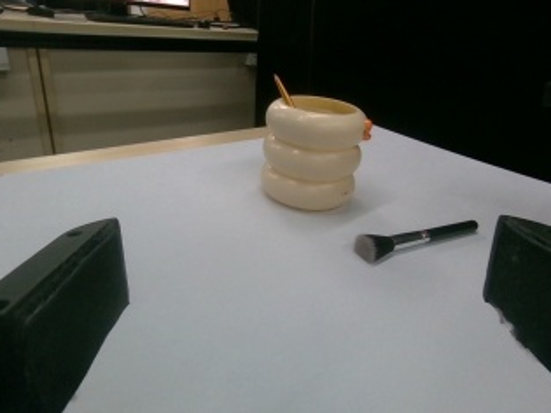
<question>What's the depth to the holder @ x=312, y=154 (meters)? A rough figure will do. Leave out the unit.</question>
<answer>0.36</answer>
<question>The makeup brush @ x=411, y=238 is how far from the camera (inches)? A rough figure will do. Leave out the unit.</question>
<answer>13</answer>
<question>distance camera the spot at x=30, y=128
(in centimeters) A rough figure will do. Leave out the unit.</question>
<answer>133</answer>
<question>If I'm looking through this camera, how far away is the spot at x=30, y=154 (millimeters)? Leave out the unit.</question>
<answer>1366</answer>
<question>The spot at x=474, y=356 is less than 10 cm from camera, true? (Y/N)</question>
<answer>N</answer>
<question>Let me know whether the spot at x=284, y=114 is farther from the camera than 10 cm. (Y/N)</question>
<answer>Y</answer>
